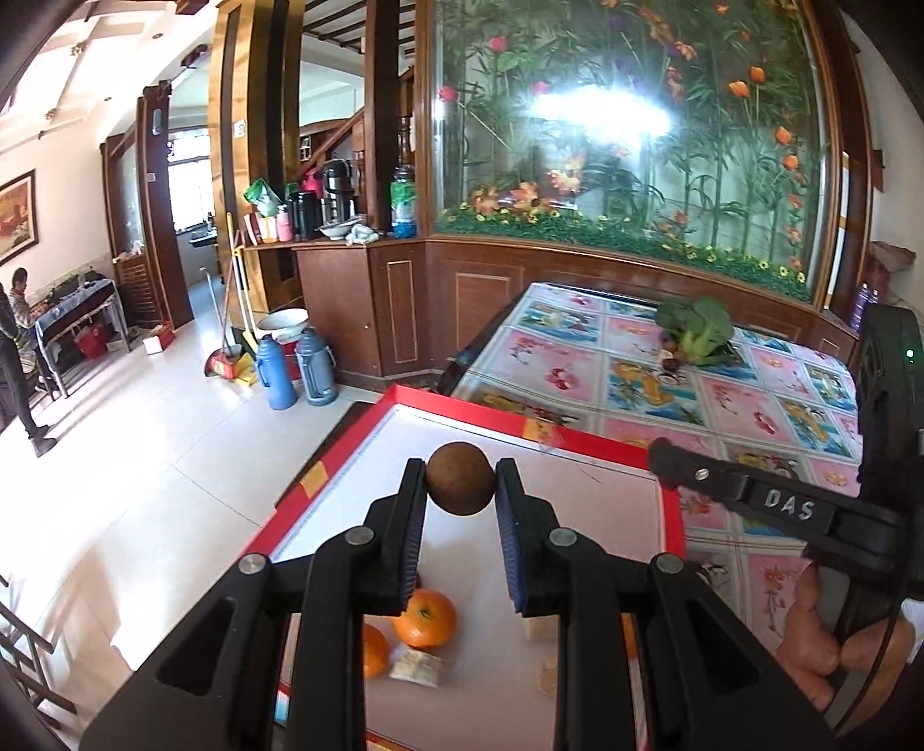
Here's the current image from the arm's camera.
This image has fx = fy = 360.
<question>From the gripper camera's point of view, where exactly is the leafy green vegetable? Please answer with x, y, z in inches using the axes x forward, y left, z up.</question>
<answer>(16.3, -13.2, 3.0)</answer>
